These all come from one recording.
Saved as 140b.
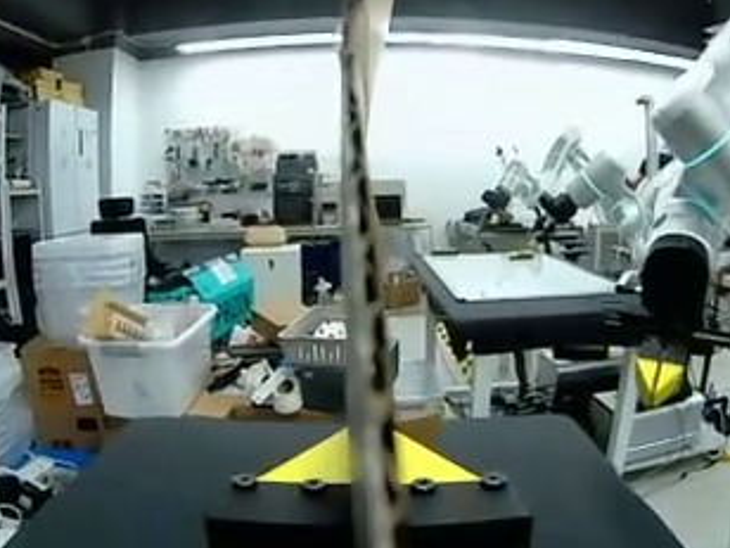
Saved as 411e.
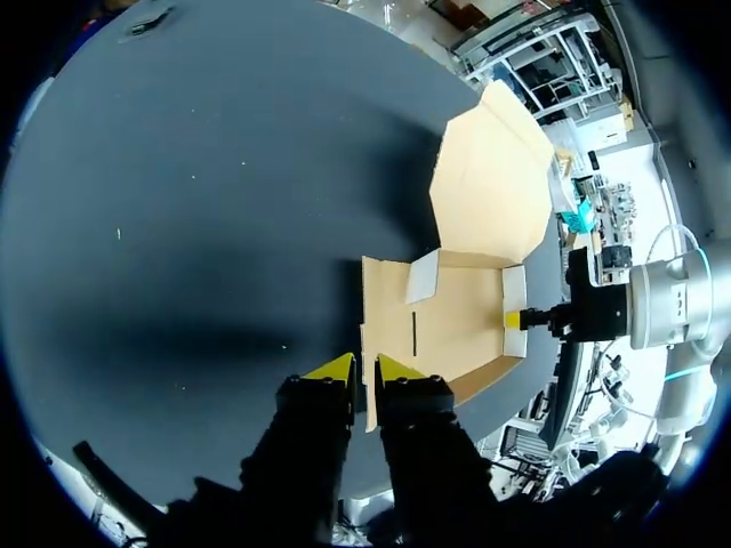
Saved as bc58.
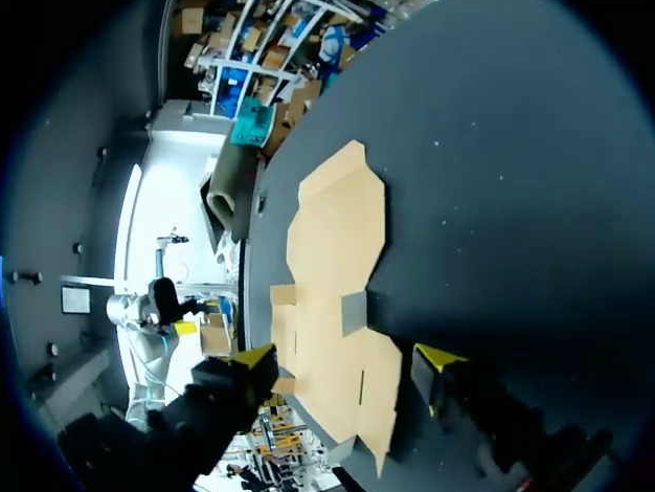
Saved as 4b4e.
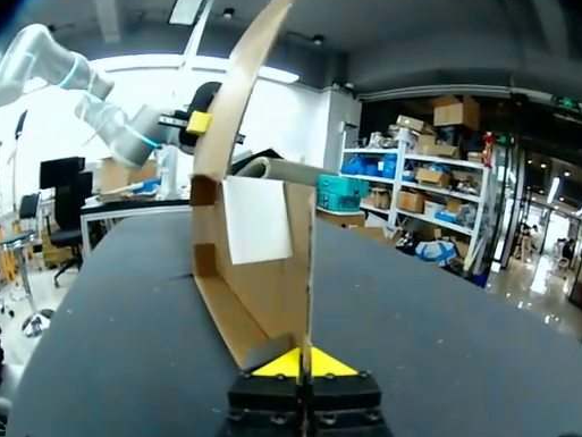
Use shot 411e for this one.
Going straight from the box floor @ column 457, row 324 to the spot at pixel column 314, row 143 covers 0.24 meters.
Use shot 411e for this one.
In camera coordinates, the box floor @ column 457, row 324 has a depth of 0.25 meters.
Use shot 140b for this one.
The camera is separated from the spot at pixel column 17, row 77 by 3.26 meters.
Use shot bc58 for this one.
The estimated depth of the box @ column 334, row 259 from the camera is 0.28 meters.
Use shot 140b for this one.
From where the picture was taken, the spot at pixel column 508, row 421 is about 0.69 meters away.
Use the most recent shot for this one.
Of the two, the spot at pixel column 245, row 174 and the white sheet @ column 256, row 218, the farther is the spot at pixel column 245, row 174.
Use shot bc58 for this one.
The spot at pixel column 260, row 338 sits 0.62 meters from the camera.
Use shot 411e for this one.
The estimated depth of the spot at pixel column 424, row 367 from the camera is 0.22 meters.
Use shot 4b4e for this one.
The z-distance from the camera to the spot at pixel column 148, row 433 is 0.08 meters.
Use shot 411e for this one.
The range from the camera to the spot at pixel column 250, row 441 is 0.13 meters.
